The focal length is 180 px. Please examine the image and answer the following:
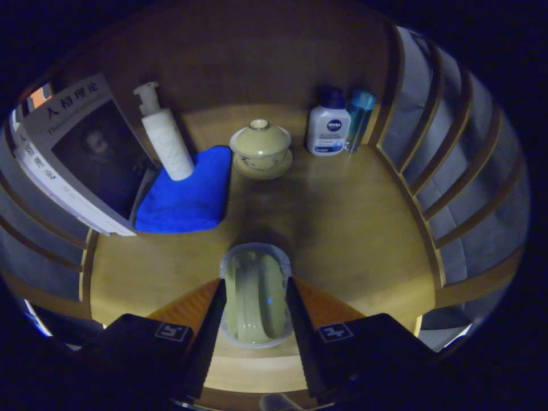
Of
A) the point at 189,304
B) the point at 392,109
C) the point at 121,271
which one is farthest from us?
the point at 392,109

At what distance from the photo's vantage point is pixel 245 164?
241mm

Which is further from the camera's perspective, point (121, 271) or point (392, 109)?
point (392, 109)

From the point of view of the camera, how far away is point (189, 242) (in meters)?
0.20

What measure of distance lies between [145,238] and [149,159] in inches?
6.72

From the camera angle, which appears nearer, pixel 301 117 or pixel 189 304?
pixel 189 304

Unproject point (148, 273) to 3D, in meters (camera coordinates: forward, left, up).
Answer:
(0.177, 0.158, -0.100)

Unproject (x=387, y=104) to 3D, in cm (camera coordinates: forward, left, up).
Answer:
(20.3, -18.7, 18.5)

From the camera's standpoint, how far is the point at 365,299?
0.16m

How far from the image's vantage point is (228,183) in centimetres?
25.8

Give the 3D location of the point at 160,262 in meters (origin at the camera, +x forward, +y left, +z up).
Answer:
(0.187, 0.141, -0.083)

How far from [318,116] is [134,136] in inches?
11.45

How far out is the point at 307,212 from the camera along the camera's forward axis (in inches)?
8.93

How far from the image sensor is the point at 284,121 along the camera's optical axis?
253 millimetres

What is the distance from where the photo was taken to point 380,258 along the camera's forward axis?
0.604 feet

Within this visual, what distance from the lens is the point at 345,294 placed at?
16.4 cm

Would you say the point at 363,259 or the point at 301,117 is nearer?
the point at 363,259

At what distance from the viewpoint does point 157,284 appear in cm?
17.0

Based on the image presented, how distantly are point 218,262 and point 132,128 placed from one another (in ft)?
0.89

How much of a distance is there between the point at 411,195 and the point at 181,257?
0.33 metres

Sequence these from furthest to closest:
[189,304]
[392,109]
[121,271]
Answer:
1. [392,109]
2. [121,271]
3. [189,304]

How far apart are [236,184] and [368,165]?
0.22 m

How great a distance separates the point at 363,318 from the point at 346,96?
295 millimetres
